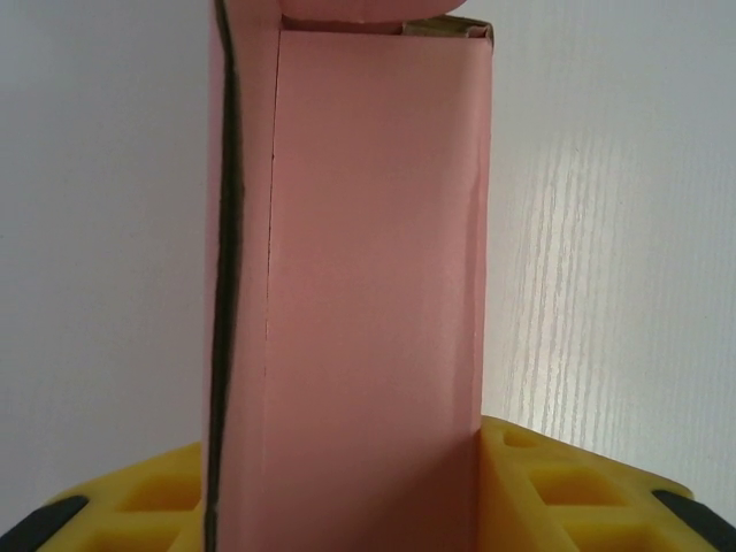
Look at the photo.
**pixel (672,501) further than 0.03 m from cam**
yes

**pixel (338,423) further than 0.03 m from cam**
yes

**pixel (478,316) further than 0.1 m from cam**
no

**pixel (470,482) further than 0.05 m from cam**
yes

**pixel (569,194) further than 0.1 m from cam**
yes

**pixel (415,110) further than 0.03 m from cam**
yes

